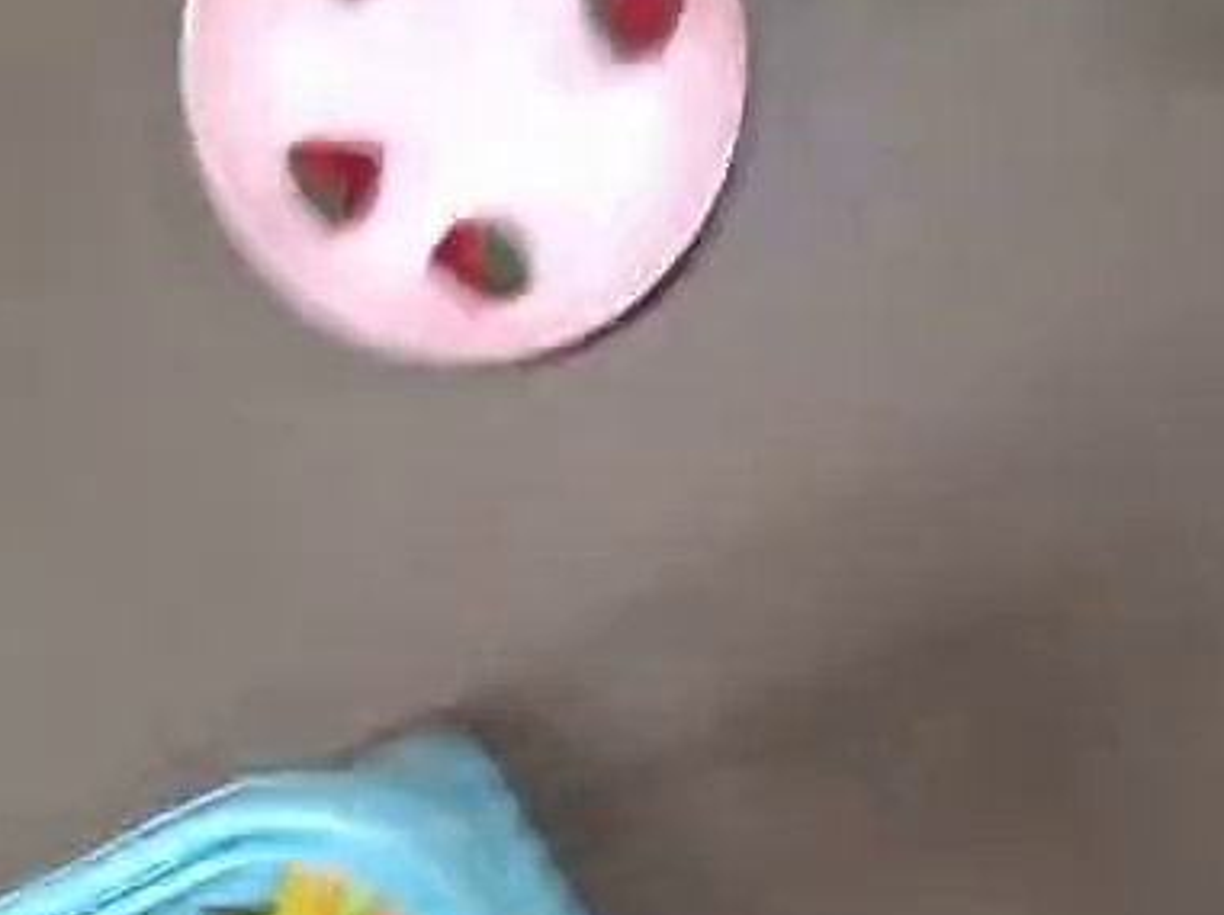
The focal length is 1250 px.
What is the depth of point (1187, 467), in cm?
49.3
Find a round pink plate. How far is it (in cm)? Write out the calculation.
Position in the image: (467, 65)
Edge pixels: (184, 99), (743, 99)
Apparent span = 743 − 184 = 559 px
Physical span ≈ 20.1 cm
Distance from the camera = focal length × physical span ÷ apparent span = 1250 × 20.1 ÷ 559 = 44.9 cm
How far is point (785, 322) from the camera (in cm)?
48.1
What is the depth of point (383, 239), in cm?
46.4
